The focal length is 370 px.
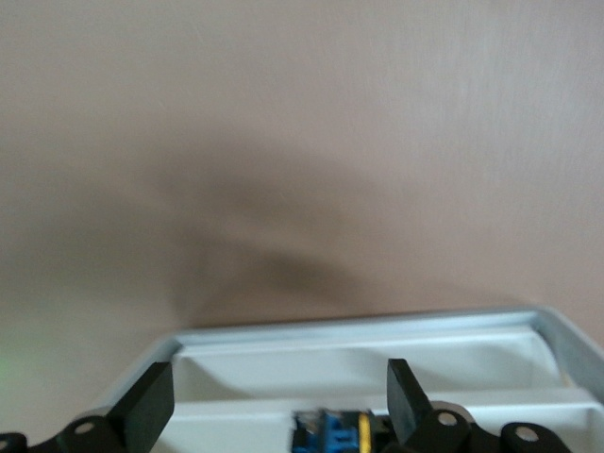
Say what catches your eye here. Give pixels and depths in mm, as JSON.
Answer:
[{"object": "white drawer tray", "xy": [359, 330], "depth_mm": 256}]

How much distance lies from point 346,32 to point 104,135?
7.20 inches

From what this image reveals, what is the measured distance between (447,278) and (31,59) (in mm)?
328

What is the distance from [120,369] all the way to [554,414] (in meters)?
0.325

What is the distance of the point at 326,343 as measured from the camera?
0.253m

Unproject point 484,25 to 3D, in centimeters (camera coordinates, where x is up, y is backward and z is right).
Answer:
(11.5, -20.3, 10.1)

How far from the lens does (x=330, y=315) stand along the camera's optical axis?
27.4cm

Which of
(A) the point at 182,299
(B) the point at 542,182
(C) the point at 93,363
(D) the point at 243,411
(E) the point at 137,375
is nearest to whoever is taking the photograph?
(D) the point at 243,411

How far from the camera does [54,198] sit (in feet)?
0.936

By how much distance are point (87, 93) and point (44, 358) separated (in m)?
0.247

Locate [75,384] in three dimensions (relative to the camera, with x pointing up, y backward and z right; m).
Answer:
(-0.145, -0.341, -0.216)

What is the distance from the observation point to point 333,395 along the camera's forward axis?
10.01 inches

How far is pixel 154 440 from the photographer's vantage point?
13.2 centimetres

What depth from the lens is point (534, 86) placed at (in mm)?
208

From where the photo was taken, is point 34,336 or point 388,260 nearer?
point 388,260

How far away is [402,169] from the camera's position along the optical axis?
23.4cm

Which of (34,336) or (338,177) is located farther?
(34,336)

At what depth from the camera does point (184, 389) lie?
0.877 ft
